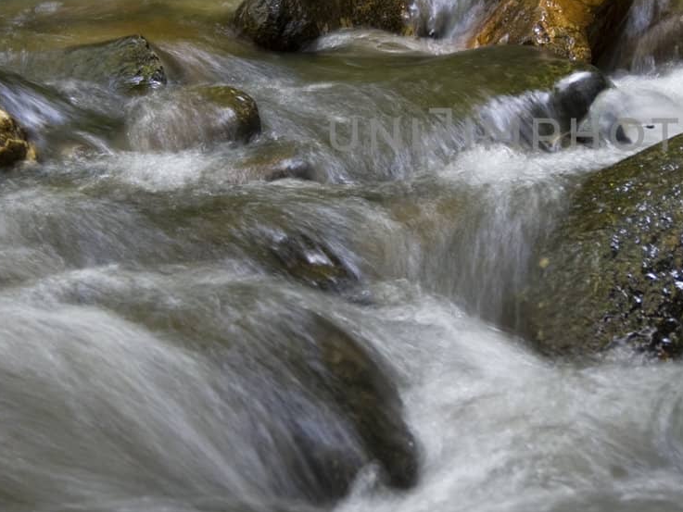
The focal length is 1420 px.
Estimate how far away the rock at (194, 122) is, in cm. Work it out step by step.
Endpoints: (127, 125), (259, 110)
Real span ≈ 36.6 cm
Apparent span = √((259 - 127)² + (125 - 110)²) = 133 px
Distance = focal length × real span / apparent span = 1420 × 36.6 / 133 = 390.8 cm
